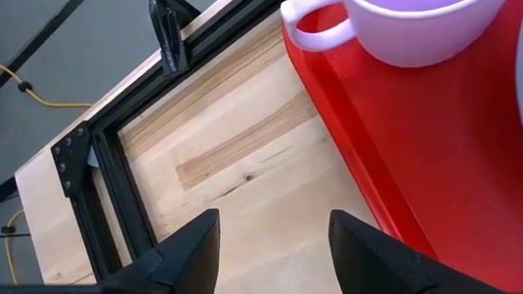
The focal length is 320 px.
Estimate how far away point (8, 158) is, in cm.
192.1
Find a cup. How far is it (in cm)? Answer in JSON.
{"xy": [405, 21], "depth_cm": 14.2}
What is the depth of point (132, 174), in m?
0.328
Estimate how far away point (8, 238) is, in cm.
188.4
